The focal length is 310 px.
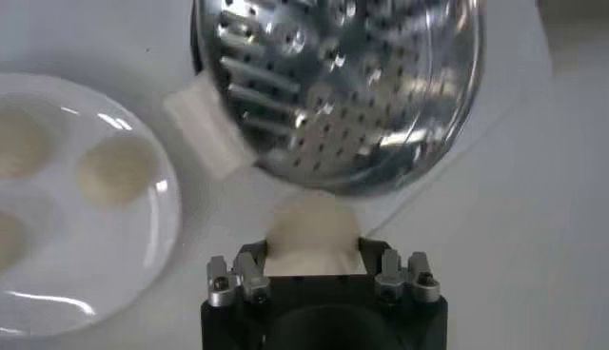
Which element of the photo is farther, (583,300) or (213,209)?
(583,300)

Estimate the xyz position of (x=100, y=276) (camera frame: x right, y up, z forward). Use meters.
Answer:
(-0.279, -0.129, 0.419)

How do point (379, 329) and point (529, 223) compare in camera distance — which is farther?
point (529, 223)

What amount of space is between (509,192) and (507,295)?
0.26 metres

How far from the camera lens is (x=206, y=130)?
10.56 inches

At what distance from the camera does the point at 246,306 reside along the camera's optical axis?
0.14 metres

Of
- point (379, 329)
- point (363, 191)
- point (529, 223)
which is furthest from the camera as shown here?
point (529, 223)

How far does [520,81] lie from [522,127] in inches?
4.02

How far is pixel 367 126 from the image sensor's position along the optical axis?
1.250 ft

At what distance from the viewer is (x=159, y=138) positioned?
429 millimetres

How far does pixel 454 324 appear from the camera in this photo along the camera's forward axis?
0.70 meters

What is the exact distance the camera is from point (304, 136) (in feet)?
1.16

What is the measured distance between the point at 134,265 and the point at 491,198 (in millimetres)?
701

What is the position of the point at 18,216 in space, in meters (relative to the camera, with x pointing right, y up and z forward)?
(-0.354, -0.044, 0.382)

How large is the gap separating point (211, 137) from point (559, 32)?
848 millimetres

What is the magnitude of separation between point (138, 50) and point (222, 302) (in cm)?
39.1

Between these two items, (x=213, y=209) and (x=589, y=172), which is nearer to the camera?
(x=213, y=209)

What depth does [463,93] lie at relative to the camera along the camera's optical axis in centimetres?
35.3

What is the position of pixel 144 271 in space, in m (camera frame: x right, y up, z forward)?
(-0.224, -0.125, 0.430)

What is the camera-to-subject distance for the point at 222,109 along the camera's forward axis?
0.862 ft

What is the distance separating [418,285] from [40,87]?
1.453 ft

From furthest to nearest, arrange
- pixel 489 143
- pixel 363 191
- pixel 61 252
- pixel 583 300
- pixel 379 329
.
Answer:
pixel 583 300 > pixel 489 143 > pixel 61 252 > pixel 363 191 > pixel 379 329

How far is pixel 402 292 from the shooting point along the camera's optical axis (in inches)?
6.08
